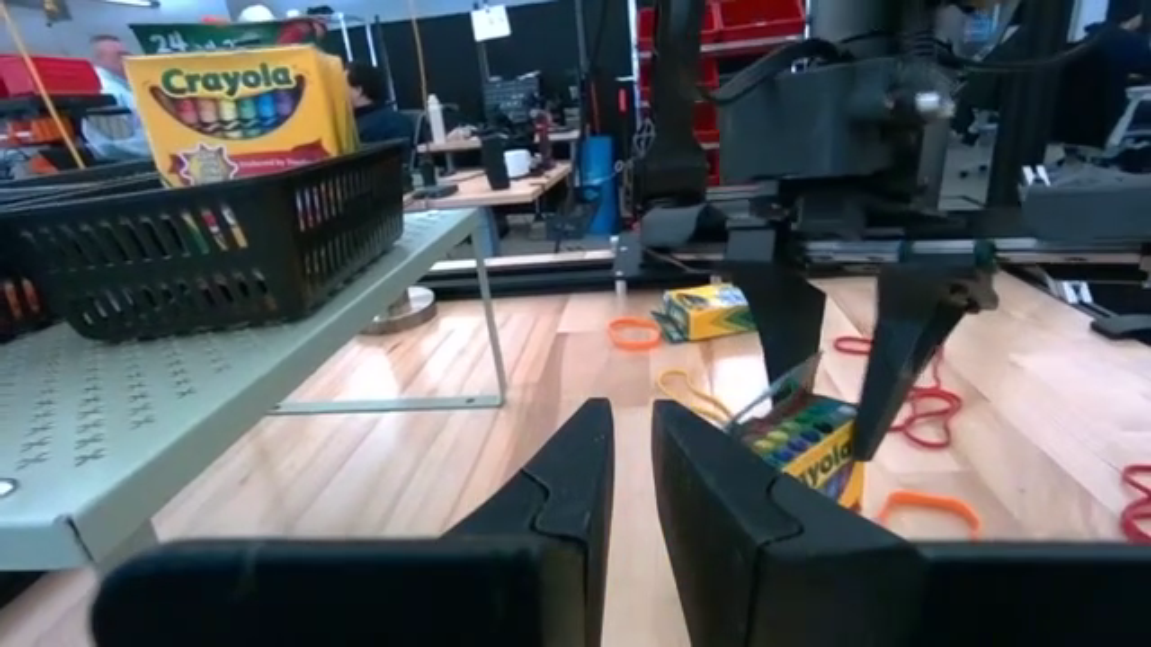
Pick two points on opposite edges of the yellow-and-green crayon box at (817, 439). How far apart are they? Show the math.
Actual size ≈ 4.9 cm
Edge pixels: (778, 398), (862, 486)
Size in the image = sqrt((862 - 778)^2 + (486 - 398)^2) = 122 px
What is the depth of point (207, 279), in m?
0.203
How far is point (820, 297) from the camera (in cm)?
25.6
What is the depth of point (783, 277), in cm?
23.7
